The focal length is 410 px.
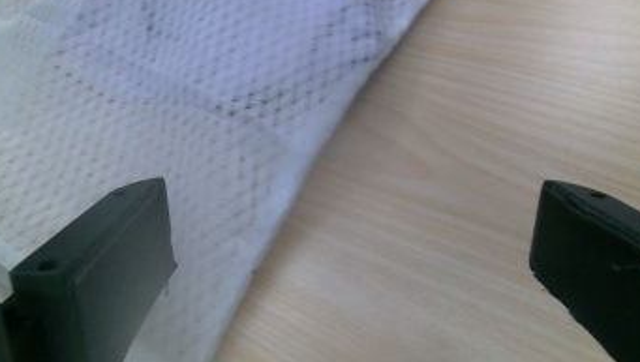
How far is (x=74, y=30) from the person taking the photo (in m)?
0.238

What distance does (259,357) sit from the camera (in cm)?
15.4

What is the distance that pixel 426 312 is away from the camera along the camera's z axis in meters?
0.157

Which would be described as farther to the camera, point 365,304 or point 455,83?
point 455,83

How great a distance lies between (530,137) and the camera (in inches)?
7.54

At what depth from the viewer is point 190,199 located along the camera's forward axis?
0.567ft

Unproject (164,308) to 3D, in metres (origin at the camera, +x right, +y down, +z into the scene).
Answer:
(-0.061, 0.050, 0.160)

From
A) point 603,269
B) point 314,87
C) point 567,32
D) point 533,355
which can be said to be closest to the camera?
point 603,269

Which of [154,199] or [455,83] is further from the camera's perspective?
[455,83]

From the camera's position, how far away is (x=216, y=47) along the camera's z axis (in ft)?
0.637

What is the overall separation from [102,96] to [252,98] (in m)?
0.089

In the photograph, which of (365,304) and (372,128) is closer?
(365,304)

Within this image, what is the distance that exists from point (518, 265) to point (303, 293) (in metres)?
0.086

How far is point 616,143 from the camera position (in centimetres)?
18.6

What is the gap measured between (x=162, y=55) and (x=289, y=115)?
82 millimetres

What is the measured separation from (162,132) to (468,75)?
157 mm

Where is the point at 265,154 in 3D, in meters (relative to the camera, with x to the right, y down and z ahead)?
(-0.023, -0.011, 0.170)

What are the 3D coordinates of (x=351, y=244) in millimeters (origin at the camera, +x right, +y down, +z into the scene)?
(13, 27, 173)

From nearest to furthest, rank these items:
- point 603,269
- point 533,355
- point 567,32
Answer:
point 603,269
point 533,355
point 567,32

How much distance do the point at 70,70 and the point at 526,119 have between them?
0.802 ft

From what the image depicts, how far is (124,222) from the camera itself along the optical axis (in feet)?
0.243

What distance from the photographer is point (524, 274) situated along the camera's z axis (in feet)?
0.528
